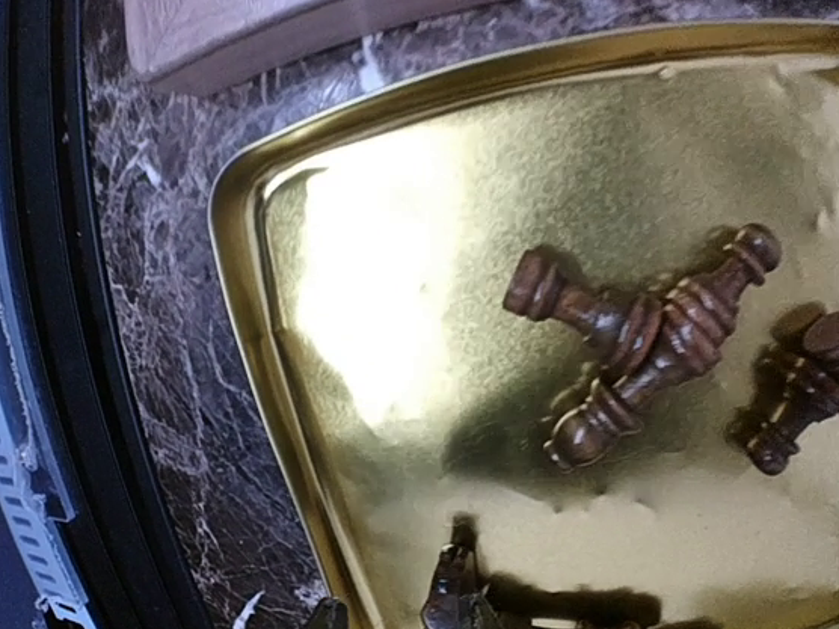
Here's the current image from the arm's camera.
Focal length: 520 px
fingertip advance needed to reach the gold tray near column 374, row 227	5.6 cm
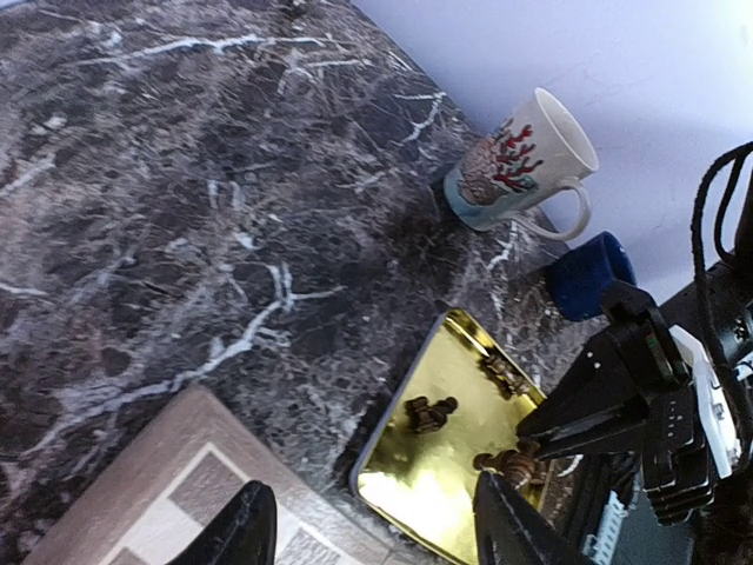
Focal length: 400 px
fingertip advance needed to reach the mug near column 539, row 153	26.3 cm
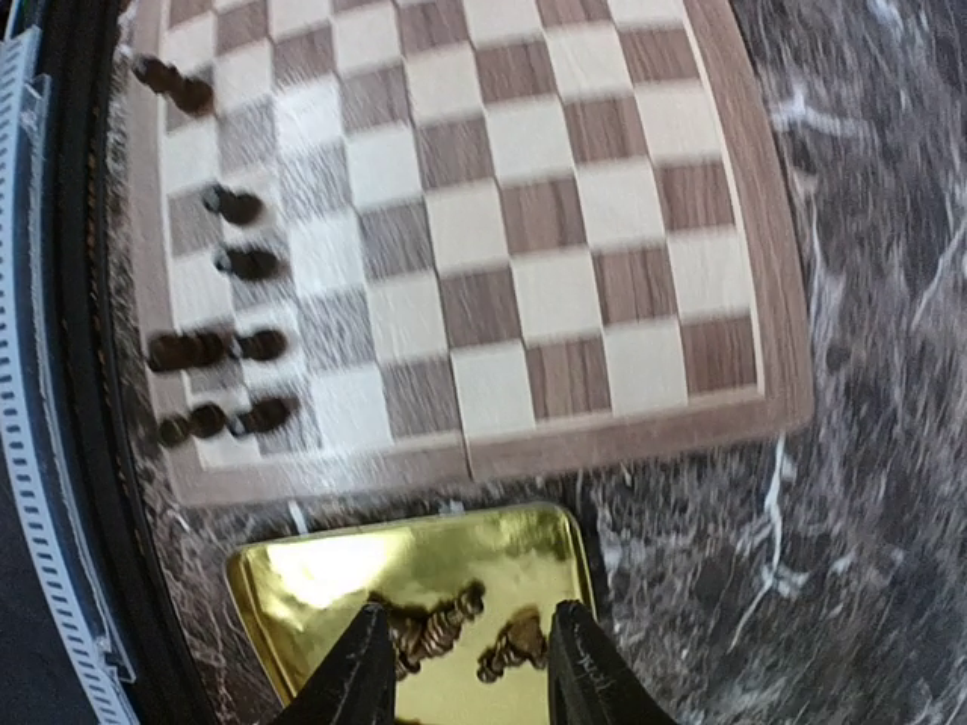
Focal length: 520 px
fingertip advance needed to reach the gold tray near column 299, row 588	10.0 cm
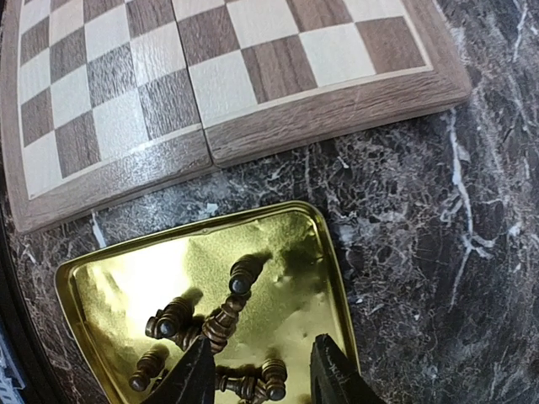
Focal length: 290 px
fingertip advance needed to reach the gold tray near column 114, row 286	6.0 cm
